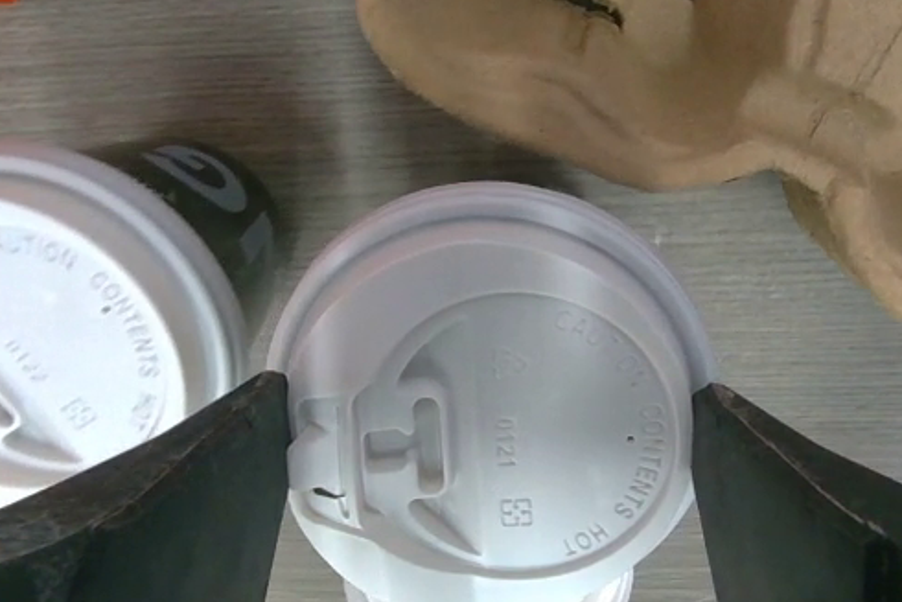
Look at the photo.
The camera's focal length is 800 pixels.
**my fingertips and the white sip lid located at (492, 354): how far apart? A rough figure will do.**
Approx. 13mm.

